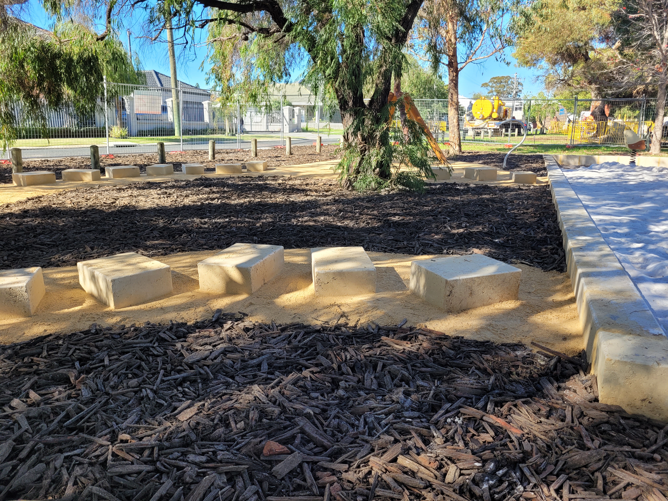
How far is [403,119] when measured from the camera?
10812 millimetres

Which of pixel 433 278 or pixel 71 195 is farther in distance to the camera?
pixel 71 195

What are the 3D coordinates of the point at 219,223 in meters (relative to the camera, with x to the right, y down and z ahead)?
(-1.54, -0.36, 6.54)

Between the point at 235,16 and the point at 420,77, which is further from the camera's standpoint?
the point at 420,77

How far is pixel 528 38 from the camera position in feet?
84.1

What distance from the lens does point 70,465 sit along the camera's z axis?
2025 millimetres

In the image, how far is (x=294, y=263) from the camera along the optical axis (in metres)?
4.87

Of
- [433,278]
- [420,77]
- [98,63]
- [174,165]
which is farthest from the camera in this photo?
[420,77]

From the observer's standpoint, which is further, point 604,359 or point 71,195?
point 71,195

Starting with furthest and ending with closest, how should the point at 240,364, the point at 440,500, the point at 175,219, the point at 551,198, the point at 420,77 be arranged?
the point at 420,77 → the point at 551,198 → the point at 175,219 → the point at 240,364 → the point at 440,500

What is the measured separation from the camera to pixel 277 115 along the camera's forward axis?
35.7 meters

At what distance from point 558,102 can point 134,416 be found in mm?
27416

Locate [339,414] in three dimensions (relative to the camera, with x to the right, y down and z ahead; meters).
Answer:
(0.02, 0.80, 2.38)

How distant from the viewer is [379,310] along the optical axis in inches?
146

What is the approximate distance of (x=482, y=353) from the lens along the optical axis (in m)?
3.01

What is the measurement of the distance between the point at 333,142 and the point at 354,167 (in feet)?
59.9

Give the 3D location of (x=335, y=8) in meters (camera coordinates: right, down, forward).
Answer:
(0.03, -3.82, 7.67)

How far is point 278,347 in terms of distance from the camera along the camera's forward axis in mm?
3082

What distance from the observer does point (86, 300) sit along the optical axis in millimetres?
3945

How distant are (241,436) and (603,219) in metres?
5.98

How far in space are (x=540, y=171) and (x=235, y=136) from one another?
563 inches

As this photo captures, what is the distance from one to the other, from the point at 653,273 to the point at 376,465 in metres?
3.49

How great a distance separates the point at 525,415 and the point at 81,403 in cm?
222
